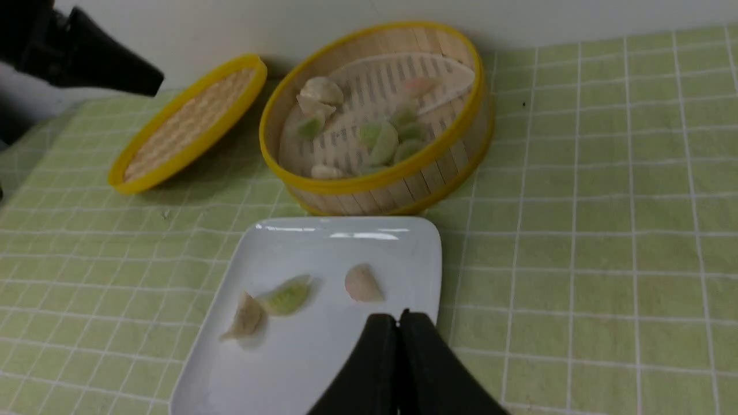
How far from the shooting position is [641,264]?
1.410 feet

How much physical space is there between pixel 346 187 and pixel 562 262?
21.0 cm

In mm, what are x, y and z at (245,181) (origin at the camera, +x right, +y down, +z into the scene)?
(-172, -46, 667)

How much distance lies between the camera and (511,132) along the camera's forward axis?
0.565m

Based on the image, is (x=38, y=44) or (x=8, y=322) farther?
(x=8, y=322)

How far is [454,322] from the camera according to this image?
17.97 inches

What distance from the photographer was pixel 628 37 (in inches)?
23.13

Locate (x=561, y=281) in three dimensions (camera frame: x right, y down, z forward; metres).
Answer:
(0.154, 0.055, 0.445)

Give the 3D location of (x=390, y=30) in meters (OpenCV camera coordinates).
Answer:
(0.012, -0.232, 0.650)

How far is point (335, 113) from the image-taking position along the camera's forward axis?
644mm

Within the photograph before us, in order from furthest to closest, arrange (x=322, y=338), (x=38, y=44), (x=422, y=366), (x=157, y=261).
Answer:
(x=157, y=261), (x=322, y=338), (x=38, y=44), (x=422, y=366)

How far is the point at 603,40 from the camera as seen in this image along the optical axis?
599mm

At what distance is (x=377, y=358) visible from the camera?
3.65 inches

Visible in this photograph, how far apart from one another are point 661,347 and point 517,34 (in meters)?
0.398

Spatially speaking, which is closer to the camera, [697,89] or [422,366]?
[422,366]

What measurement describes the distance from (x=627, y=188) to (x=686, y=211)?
0.170ft

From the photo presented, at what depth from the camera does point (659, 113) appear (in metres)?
0.514

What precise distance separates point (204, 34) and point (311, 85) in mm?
226

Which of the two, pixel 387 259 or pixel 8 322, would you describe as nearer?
pixel 387 259

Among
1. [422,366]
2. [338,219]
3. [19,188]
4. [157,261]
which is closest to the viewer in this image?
[422,366]

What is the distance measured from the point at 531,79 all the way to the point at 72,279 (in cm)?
61.7

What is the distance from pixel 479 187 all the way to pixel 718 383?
261mm

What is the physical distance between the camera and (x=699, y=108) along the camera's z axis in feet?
1.642
